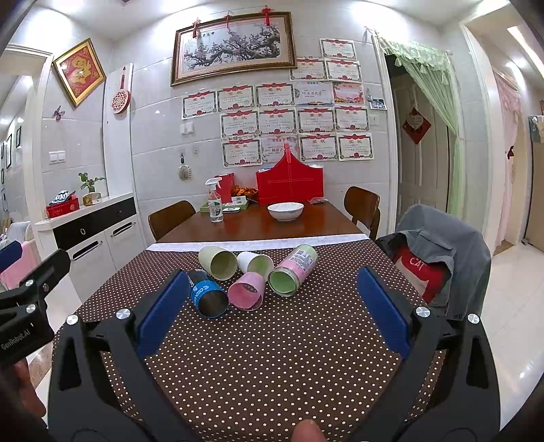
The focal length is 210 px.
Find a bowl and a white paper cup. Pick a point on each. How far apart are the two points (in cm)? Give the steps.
Bowl: pixel (288, 214), depth ≈ 92.5 cm
White paper cup: pixel (250, 261), depth ≈ 46.6 cm
Offset across the image ≈ 15.4 cm
Depth offset = 92.5 - 46.6 = 45.9 cm
Total distance = √(offset across the image² + depth offset²) = √(15.4² + 45.9²) = 48.4 cm
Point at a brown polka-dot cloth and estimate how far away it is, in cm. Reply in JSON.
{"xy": [240, 375], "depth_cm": 23.5}
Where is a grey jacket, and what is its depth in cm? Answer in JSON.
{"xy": [433, 235], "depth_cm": 59.4}
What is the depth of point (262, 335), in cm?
32.1
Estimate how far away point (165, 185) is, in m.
1.52
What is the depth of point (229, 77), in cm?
131.0
